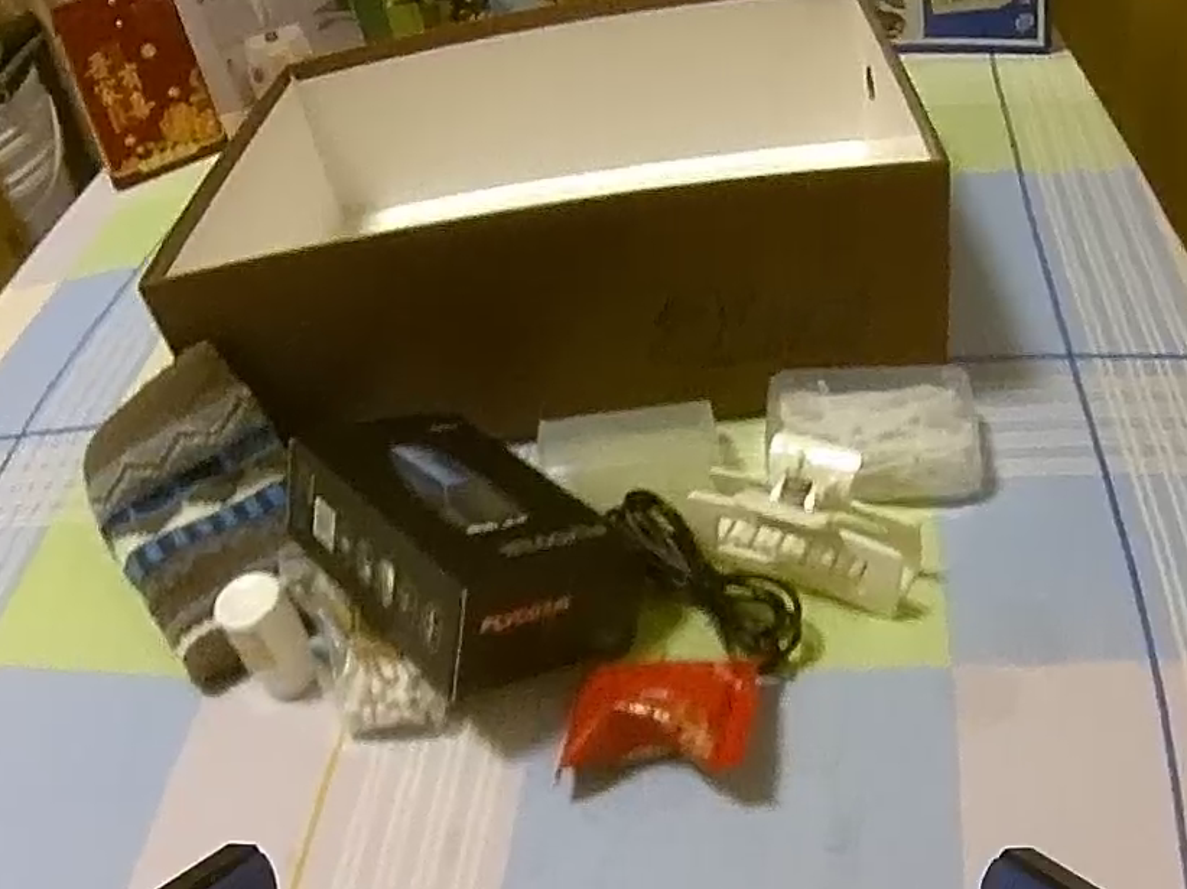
1. Someone wants to drag the white bottle at (266,629) to the red packet at (662,717). Do they drag it right or left in the picture?
Right.
2. To reach the white clip at (809,523), does the knitted sock at (172,500) need to go left or right, judging by the image?
Right.
3. Relative to the white bottle at (266,629), which way is the black product box at (455,547) in the photo: right or left?
Right.
